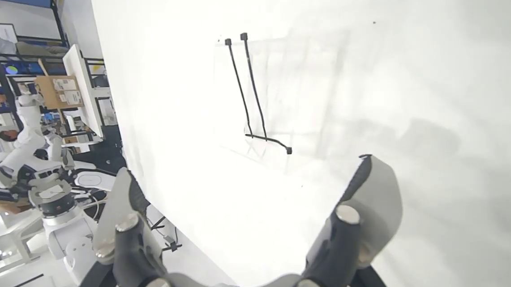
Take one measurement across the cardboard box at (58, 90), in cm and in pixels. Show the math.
Actual span: about 23.1 cm
Edge pixels: (58, 76), (58, 108)
Span in the image = 108 - 76 = 32 px
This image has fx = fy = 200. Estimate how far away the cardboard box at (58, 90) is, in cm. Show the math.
Distance = focal length * actual span / span in the image = 200 * 23.1 / 32 = 144.4 cm
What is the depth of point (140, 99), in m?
0.45
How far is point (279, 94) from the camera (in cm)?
18.7
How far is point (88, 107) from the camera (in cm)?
144.3
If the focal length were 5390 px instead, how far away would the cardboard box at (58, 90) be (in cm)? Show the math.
Distance = focal length * actual span / span in the image = 5390 * 23.1 / 32 = 3890.9 cm
